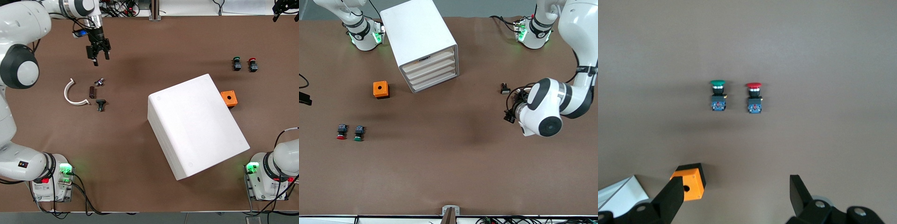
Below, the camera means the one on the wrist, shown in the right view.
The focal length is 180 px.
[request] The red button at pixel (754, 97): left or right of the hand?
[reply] Right
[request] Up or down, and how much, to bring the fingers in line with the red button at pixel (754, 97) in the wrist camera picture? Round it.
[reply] 6cm up
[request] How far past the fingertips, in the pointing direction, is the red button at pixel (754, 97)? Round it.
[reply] About 32cm
